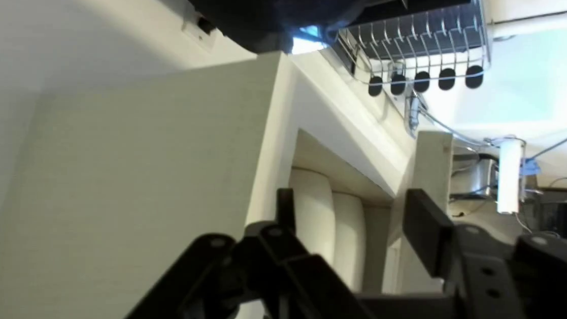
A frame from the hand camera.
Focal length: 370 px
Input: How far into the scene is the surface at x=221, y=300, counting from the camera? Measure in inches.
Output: About 4.5in.
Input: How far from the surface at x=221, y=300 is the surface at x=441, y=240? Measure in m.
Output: About 0.078m.
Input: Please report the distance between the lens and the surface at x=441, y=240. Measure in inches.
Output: About 5.2in.
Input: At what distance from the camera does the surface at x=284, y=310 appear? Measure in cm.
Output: About 10.5cm.
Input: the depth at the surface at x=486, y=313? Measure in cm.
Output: About 7.9cm.
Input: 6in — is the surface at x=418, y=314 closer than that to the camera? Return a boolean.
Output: True
